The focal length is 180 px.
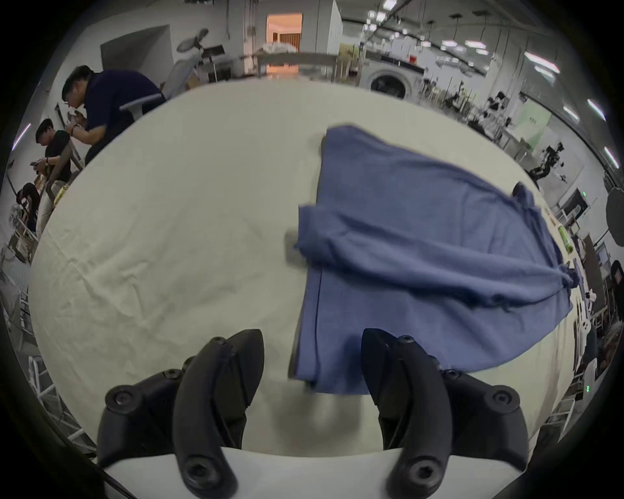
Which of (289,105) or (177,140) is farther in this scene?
(289,105)

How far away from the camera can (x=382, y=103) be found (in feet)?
1.39

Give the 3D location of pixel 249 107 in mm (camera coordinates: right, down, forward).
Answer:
(-142, -320, 317)

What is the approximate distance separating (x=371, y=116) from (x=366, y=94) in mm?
276

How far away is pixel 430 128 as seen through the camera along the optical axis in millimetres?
359

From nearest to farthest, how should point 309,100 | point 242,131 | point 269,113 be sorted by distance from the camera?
point 242,131, point 269,113, point 309,100

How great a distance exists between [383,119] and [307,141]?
9.29 inches

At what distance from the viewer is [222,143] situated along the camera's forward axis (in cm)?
22.2

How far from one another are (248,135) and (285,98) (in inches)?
9.51

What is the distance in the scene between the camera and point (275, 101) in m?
0.34

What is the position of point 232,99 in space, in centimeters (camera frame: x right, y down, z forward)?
(-22.3, -41.9, 36.7)

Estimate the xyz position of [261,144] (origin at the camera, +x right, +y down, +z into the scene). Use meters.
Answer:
(-0.070, -0.145, 0.220)

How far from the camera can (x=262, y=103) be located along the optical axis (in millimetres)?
334

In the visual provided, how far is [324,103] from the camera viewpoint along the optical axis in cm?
35.1

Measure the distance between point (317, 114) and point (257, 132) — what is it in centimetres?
13.7

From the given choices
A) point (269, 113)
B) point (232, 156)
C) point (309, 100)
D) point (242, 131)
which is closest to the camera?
point (232, 156)

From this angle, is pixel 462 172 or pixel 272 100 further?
pixel 272 100

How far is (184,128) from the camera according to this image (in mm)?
264

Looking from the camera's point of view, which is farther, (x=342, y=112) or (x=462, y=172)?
(x=342, y=112)

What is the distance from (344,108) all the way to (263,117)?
19.5 cm

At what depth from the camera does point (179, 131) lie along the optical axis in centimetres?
25.8

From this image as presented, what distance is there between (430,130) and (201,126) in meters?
0.53

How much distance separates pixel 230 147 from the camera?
0.705ft
